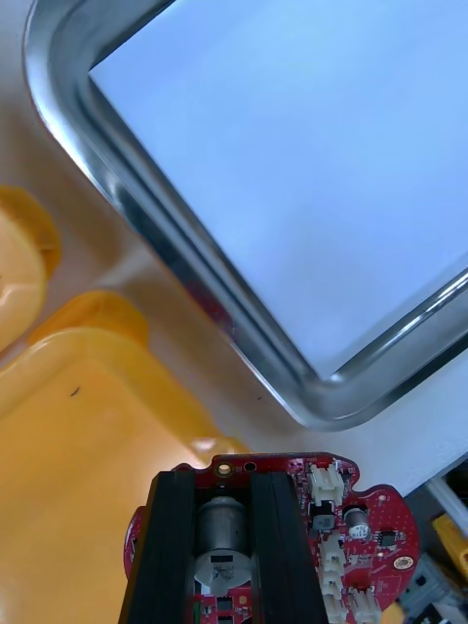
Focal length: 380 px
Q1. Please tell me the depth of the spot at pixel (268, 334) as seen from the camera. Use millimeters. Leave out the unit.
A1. 226

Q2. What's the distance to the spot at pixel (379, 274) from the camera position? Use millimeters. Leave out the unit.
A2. 231

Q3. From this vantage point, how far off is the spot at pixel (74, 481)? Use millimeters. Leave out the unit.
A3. 242

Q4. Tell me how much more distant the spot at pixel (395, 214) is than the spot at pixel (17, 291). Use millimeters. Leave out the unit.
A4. 90

